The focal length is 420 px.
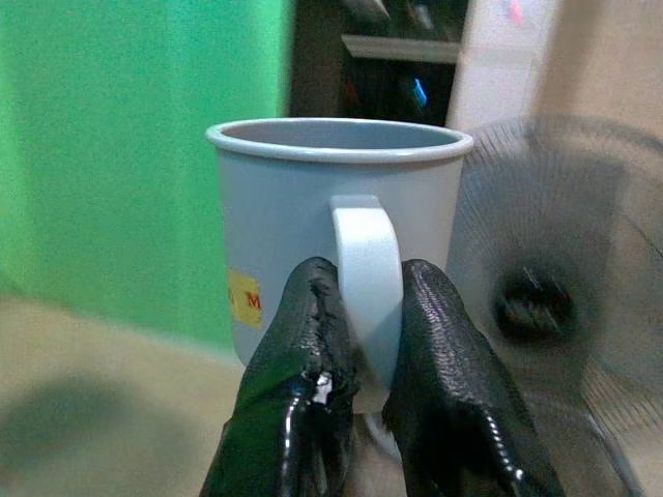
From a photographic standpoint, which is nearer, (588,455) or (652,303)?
(652,303)

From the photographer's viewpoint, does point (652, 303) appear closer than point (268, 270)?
No

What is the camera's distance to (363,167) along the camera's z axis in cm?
9.9

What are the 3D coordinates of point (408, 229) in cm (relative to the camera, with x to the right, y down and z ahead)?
(2.1, -0.4, 11.0)

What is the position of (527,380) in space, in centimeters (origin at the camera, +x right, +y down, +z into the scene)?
(25.2, 17.3, 52.8)

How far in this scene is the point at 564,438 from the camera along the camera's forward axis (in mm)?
570

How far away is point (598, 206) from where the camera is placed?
0.468 meters

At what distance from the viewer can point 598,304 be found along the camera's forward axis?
0.474m

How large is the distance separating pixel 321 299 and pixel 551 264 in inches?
19.18

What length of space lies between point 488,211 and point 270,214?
452mm

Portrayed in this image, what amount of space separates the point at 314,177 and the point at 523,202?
1.509 feet

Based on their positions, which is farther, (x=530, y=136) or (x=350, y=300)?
(x=530, y=136)

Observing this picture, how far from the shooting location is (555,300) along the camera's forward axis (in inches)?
19.09

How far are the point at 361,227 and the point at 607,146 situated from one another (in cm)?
49.6

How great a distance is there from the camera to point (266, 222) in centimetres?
11.3

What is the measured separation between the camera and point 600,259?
0.470 meters

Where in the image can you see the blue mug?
(334, 247)

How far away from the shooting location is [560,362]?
1.631 ft
